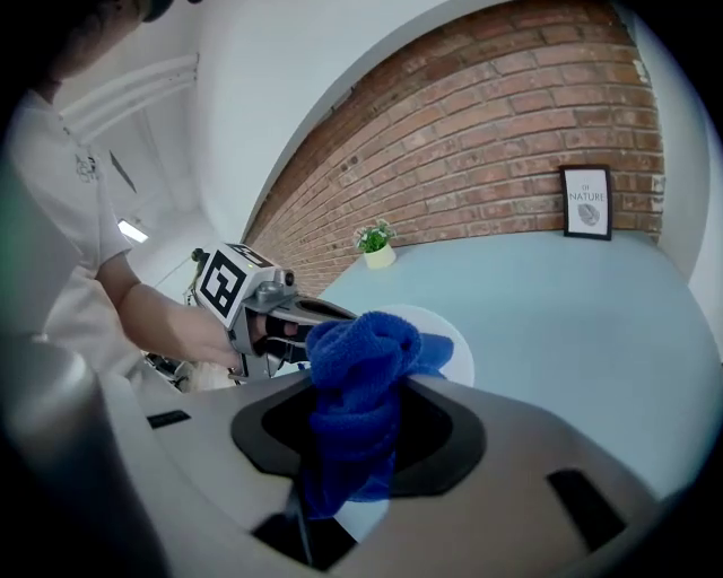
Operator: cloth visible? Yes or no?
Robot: Yes
